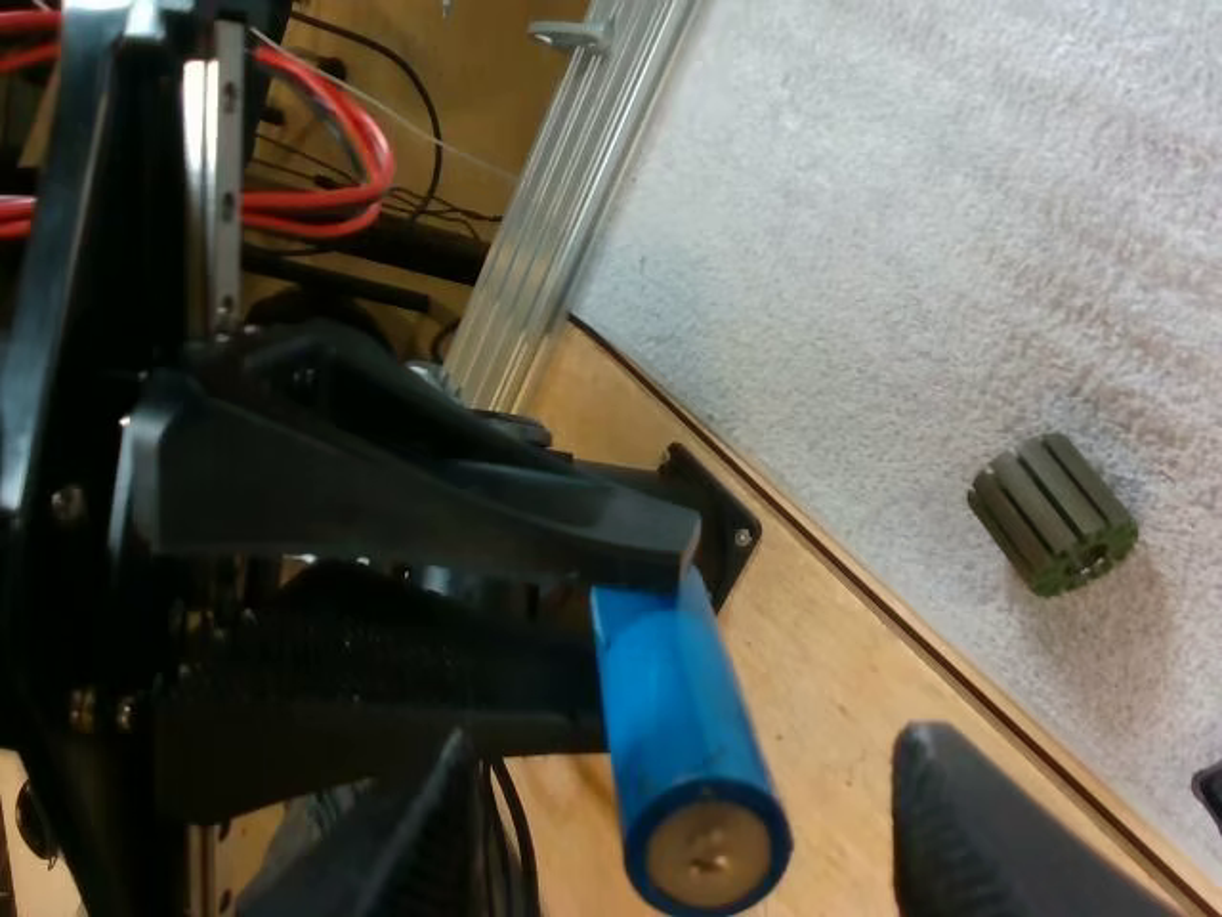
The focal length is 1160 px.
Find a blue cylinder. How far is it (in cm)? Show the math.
Pixel: (701, 816)
Edges: (612, 760), (753, 732)
Span in the image = sqrt((753 - 612)^2 + (760 - 732)^2) = 144 px
Actual span: about 1.7 cm
Depth = focal length * actual span / span in the image = 1160 * 1.7 / 144 = 13.7 cm
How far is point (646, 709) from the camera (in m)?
0.139
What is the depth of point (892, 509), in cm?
47.2
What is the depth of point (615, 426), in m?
0.627
